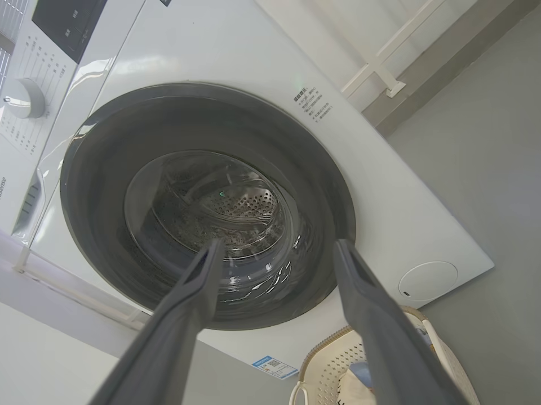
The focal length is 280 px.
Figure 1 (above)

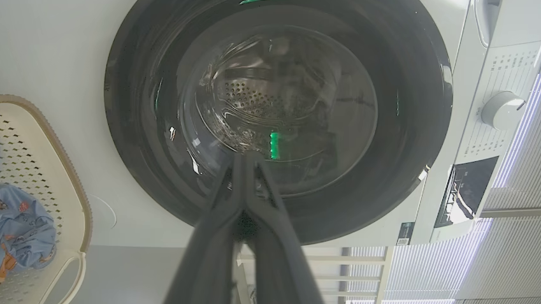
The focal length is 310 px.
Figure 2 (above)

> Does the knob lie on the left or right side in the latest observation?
right
